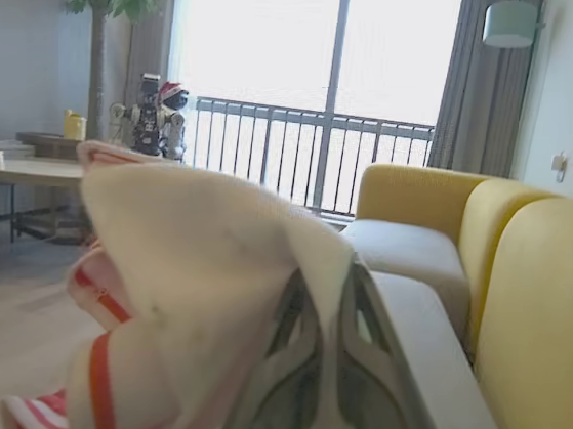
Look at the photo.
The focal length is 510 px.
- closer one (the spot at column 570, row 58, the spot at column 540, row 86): the spot at column 570, row 58
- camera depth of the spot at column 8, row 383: 135 cm
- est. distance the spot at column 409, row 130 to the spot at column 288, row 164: 86 cm
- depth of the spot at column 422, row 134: 325 cm
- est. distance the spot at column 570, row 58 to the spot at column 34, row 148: 256 cm
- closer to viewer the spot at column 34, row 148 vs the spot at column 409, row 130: the spot at column 34, row 148
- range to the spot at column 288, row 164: 355 cm
